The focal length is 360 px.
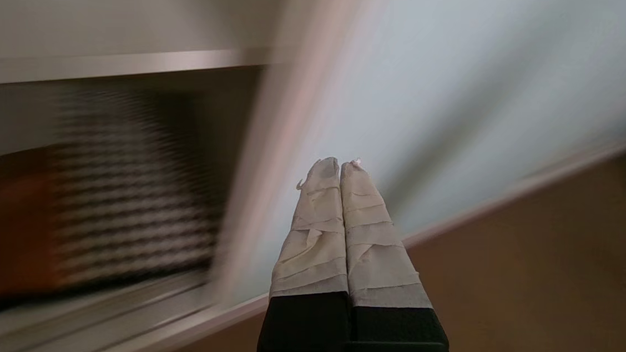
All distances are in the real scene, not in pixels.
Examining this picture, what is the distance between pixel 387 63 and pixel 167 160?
1.555ft

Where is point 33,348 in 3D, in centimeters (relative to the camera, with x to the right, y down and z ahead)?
(-42.1, 26.0, 51.8)

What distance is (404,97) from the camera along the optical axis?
337 mm

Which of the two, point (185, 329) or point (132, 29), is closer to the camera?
point (132, 29)

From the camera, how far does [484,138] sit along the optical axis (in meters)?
0.569

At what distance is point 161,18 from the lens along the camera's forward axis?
1.017 ft

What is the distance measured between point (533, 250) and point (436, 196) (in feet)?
2.097

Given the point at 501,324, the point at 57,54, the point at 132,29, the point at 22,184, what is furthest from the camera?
the point at 501,324

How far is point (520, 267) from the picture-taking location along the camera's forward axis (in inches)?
42.55

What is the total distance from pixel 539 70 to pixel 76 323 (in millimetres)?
752

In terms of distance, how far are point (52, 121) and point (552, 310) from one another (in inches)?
50.51

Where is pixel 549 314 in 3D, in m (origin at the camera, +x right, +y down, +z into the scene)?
(0.657, 0.386, 1.008)

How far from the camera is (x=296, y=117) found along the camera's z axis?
28.0 cm

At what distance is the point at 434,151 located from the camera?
0.503 m

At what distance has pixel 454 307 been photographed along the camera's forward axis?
0.908 meters

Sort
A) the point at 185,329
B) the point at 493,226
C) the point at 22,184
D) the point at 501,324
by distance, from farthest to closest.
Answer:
the point at 493,226 → the point at 501,324 → the point at 185,329 → the point at 22,184

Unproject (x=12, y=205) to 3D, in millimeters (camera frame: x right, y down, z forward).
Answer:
(-422, 42, 490)

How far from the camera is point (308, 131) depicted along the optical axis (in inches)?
11.97

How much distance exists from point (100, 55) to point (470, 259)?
1.031 m

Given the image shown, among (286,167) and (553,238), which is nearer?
(286,167)

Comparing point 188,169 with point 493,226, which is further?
point 493,226

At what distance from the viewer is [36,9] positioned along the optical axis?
270 millimetres

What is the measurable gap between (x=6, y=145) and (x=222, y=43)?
529 mm
